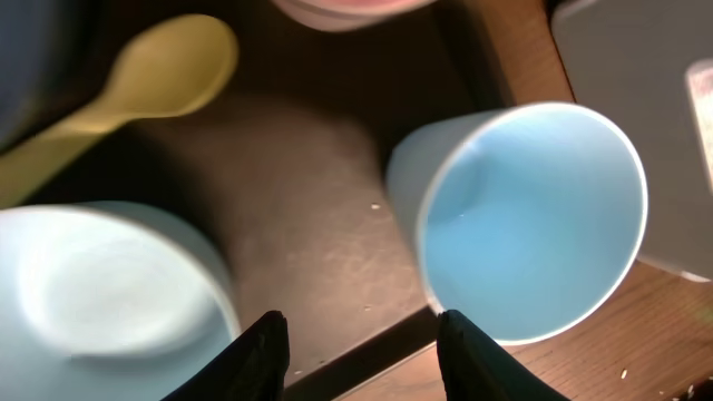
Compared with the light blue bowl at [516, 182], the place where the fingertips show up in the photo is lower.
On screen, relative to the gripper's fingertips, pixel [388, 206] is higher.
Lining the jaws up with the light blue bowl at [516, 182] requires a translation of 7.0 centimeters to the right and 0.9 centimeters up.
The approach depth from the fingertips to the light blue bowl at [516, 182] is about 7.6 centimeters.
